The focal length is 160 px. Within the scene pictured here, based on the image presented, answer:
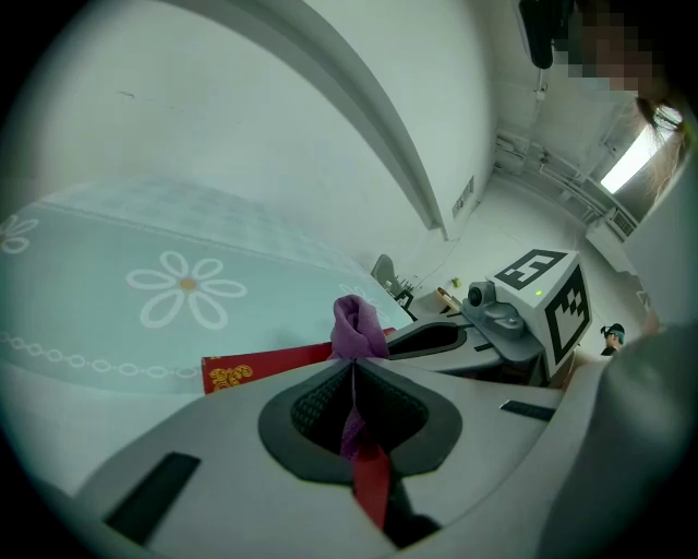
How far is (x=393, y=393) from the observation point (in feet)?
0.219

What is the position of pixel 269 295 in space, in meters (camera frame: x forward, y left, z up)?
(0.247, 0.126, -0.029)

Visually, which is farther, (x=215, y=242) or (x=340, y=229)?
(x=340, y=229)

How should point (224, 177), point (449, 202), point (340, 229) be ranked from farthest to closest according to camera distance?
point (449, 202) > point (340, 229) > point (224, 177)

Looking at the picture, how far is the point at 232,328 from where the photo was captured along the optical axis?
16.3cm

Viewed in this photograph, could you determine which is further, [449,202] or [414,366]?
[449,202]

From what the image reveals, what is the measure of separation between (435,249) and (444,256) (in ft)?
0.578

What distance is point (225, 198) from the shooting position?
1.546 ft

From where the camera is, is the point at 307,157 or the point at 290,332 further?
the point at 307,157

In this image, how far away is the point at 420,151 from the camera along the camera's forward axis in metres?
0.821

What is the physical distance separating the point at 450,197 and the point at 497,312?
1.877 meters

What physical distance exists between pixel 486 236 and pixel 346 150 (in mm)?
2502

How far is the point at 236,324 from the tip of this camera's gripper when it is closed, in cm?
15.4

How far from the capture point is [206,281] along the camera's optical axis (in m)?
0.187

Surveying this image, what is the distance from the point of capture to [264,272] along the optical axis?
0.286 m

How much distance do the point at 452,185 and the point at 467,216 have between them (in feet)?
3.926

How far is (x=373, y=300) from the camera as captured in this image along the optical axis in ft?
1.531

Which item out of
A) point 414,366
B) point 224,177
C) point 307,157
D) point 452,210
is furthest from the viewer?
point 452,210

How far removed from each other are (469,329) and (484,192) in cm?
321.3

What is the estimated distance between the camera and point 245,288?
225 millimetres

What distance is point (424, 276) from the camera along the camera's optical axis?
2.561m

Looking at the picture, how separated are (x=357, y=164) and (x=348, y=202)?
9.17 inches

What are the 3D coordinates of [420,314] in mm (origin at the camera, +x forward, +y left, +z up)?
(2537, -1164, -618)

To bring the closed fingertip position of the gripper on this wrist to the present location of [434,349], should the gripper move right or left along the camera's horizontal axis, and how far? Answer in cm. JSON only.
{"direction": "right", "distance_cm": 5.8}

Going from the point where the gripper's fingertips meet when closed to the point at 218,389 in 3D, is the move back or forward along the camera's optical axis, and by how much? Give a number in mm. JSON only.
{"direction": "back", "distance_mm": 37}

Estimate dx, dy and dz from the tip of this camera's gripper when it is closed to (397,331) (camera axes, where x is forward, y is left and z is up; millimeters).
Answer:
(52, -42, -3)

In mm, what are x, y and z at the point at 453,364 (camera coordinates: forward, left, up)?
(93, -70, -59)
